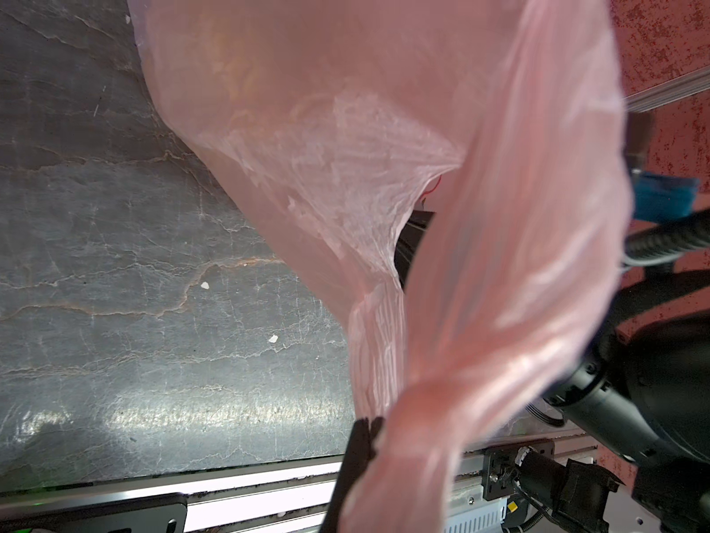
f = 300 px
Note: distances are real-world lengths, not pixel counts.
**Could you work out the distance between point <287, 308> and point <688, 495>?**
about 0.300 m

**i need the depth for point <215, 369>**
about 0.282 m

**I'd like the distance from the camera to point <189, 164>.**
about 0.273 m

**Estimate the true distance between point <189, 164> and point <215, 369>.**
about 0.174 m

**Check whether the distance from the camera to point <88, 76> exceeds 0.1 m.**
yes

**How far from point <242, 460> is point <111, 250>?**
about 0.209 m

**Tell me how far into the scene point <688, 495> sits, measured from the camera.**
about 0.142 m

